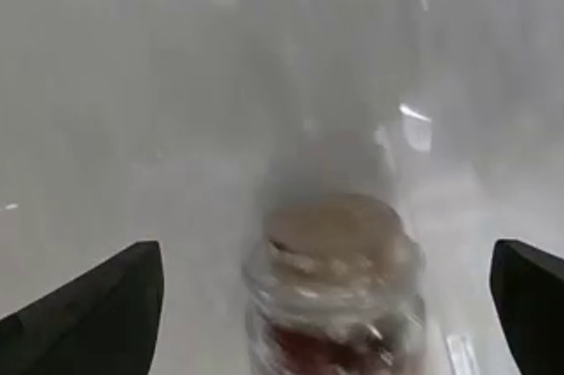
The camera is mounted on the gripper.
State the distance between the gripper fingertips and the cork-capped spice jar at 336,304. ~0.024 m.
